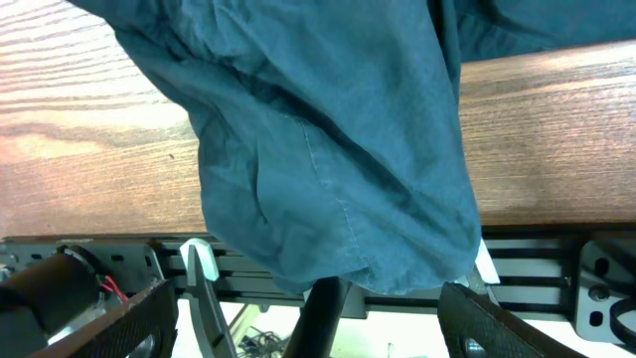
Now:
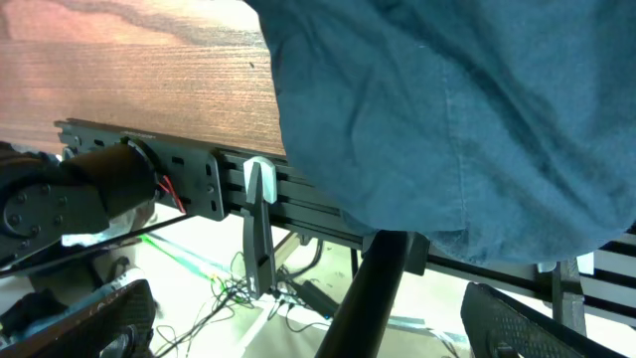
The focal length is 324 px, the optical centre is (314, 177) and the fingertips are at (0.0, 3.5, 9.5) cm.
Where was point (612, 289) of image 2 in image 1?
[524, 292]
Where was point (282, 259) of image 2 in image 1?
[242, 333]
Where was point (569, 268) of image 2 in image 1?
[475, 282]
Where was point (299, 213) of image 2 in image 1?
[243, 284]
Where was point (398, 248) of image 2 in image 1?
[333, 296]
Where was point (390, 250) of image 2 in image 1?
[325, 299]
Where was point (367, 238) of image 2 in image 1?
[305, 293]
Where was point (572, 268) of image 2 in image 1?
[477, 281]
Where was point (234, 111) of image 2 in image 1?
[165, 200]
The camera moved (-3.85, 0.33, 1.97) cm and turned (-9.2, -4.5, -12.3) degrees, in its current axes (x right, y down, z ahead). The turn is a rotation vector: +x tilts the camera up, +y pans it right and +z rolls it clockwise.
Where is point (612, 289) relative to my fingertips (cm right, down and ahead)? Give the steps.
Match in image 1: (524, 292)
Lens distortion: small
Without the rotation = (524, 292) rotated by (9.2, 4.5, 12.3) degrees = (525, 285)
Shift in x = 525 − 612 = -87 px
Pixels from centre = 525 − 314 = 211 px
Depth = (focal length × move right − pixels from centre × move ahead) / shift = (324 × (-3.85) − 211 × 1.97) / (-87) = (-1247.4 − 415.67) / (-87) = -1663.07 / (-87) = 19.1 cm
Right of the camera ≈ 17.8 cm
Down from the camera ≈ 6.7 cm
From the fingertips = (right, down, depth) − fingertips = (17.8, 6.7, 19.1) − (0.0, 3.5, 9.5) = (17.8, 3.2, 9.6) cm
Would closing now pinch that exact spot? no
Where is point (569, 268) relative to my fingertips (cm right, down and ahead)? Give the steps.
Match in image 1: (475, 282)
Lens distortion: small
Without the rotation = (475, 282) rotated by (9.2, 4.5, 12.3) degrees = (479, 264)
Shift in x = 479 − 569 = -90 px
Pixels from centre = 479 − 314 = 165 px
Depth = (focal length × move right − pixels from centre × move ahead) / shift = (324 × (-3.85) − 165 × 1.97) / (-90) = (-1247.4 − 325.05) / (-90) = -1572.45 / (-90) = 17.5 cm
Right of the camera ≈ 14.0 cm
Down from the camera ≈ 5.0 cm
From the fingertips = (right, down, depth) − fingertips = (14.0, 5.0, 17.5) − (0.0, 3.5, 9.5) = (14.0, 1.5, 8.0) cm
Would closing now pinch that exact spot? no
